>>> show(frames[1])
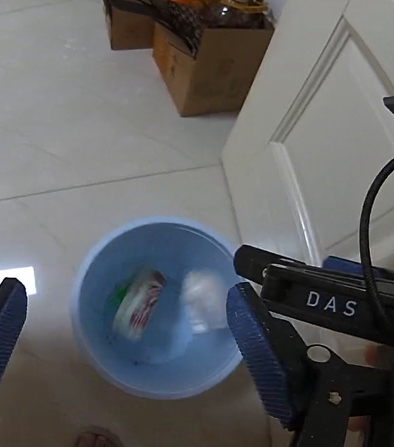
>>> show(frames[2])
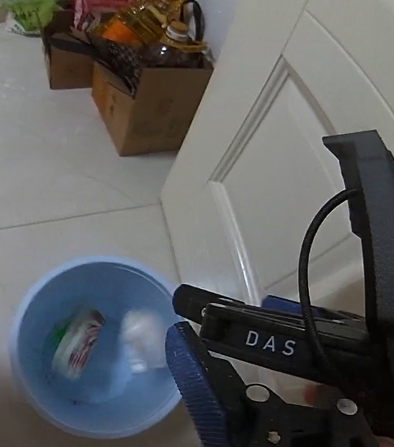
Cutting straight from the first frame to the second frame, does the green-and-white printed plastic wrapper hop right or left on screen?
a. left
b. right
a. left
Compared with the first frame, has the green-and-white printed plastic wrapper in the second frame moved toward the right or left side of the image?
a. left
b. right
a. left
